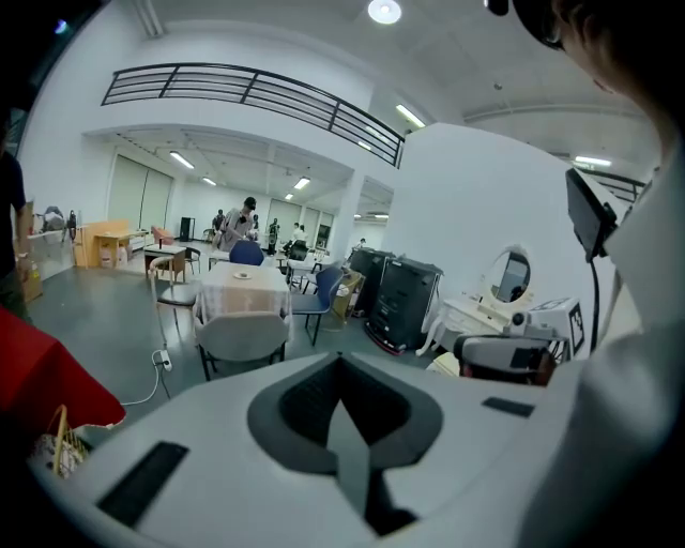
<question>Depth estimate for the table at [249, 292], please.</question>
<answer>About 102 centimetres</answer>
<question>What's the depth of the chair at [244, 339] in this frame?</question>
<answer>About 59 centimetres</answer>
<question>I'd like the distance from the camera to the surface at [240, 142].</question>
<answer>About 232 centimetres</answer>
